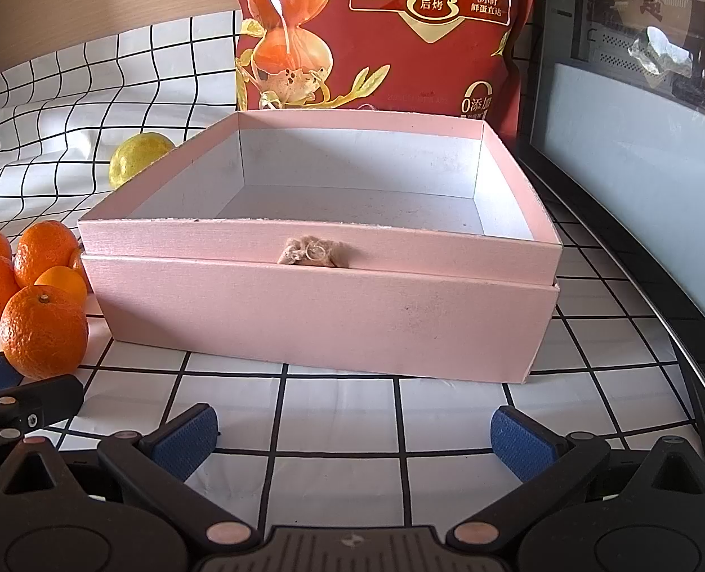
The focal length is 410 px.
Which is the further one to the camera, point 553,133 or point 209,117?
point 209,117

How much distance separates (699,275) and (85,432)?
0.914 ft

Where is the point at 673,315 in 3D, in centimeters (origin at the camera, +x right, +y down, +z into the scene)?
(15.3, 1.2, 15.7)

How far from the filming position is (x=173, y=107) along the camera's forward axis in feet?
1.248

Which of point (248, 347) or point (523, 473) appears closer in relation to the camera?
point (523, 473)

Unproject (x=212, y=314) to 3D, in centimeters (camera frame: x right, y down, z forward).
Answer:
(-5.8, 1.1, 16.6)

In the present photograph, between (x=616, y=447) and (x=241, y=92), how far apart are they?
38.8 centimetres

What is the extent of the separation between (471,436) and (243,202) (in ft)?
0.756

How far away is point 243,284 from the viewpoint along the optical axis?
6.07 inches

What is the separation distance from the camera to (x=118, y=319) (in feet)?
0.584

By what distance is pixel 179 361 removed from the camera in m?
0.178

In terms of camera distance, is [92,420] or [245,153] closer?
[92,420]

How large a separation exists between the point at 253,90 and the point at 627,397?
36.2cm

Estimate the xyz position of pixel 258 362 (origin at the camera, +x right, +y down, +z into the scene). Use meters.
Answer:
(-0.041, 0.033, 0.178)

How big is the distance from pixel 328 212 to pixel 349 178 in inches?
1.93

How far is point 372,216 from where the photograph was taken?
0.937ft

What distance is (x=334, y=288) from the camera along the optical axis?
149mm

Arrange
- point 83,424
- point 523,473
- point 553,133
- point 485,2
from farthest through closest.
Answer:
point 553,133
point 485,2
point 83,424
point 523,473

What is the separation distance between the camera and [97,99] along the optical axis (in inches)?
14.43

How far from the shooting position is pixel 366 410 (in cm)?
15.7

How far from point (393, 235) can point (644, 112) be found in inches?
7.00

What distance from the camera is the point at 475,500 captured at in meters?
0.124

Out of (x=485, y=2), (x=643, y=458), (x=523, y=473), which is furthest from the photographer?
(x=485, y=2)
